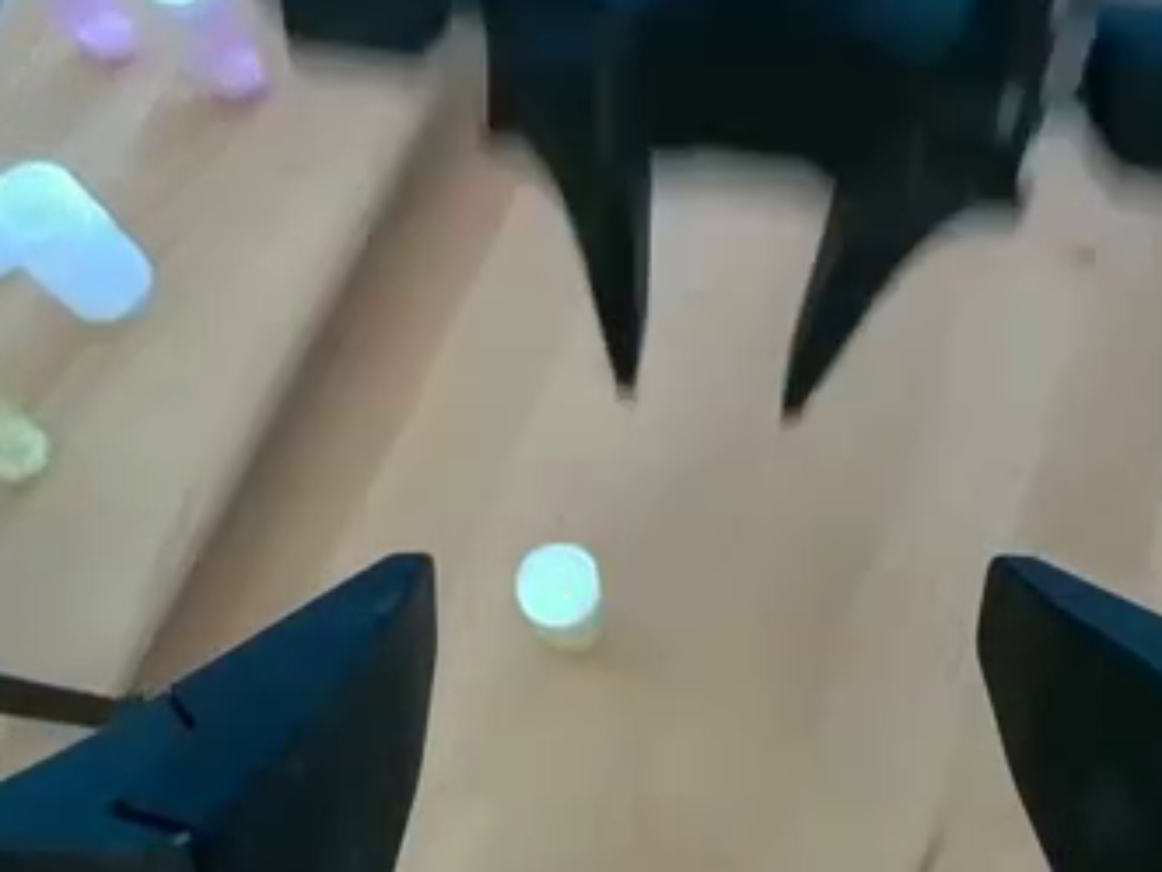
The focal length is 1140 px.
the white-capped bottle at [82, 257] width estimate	34 mm
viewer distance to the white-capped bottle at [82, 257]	391 mm
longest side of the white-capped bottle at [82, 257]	65 mm
